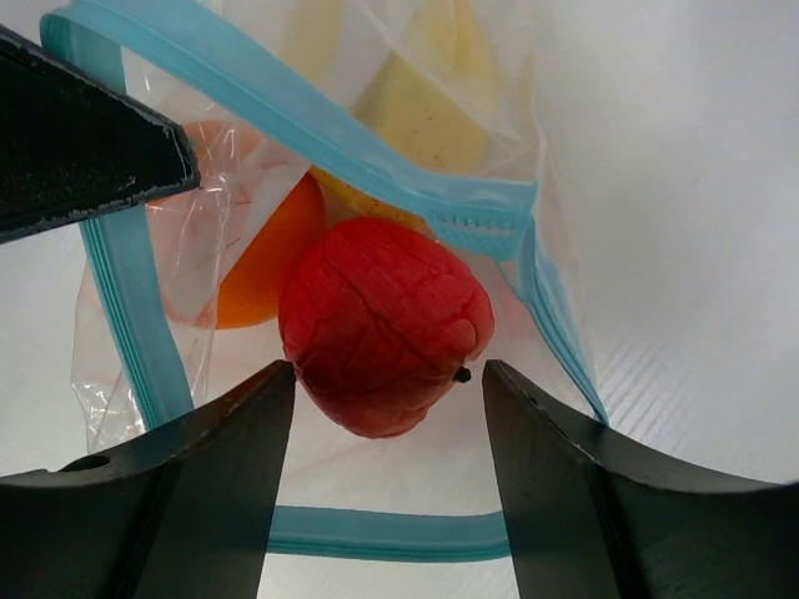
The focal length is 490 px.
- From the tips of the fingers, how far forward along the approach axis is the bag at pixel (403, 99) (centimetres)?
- 11.0 centimetres
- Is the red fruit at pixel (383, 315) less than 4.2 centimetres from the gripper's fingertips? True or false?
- True
